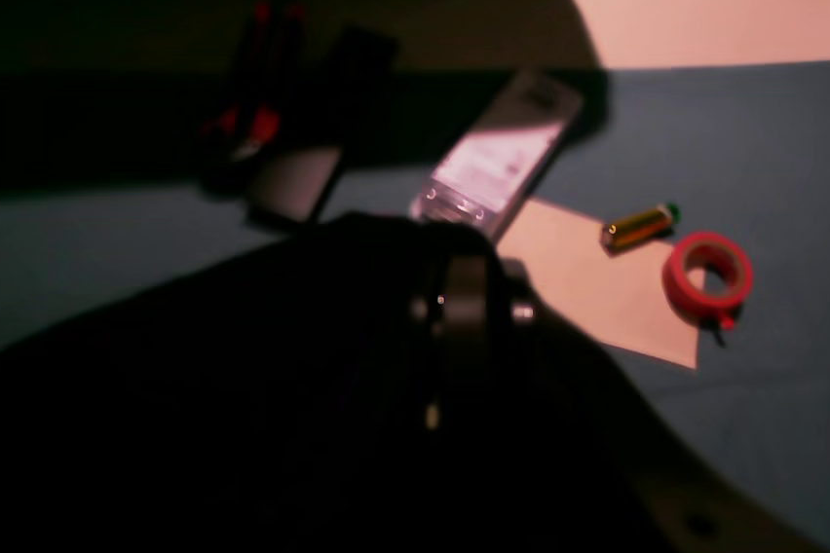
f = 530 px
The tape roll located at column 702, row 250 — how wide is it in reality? Looks like 4.5 cm.
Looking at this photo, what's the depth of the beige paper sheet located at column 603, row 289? Roughly 29.1 cm from the viewpoint.
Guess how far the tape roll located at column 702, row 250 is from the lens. About 29.6 cm.
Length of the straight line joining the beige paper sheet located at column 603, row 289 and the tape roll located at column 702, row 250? I'd say 6.0 cm.
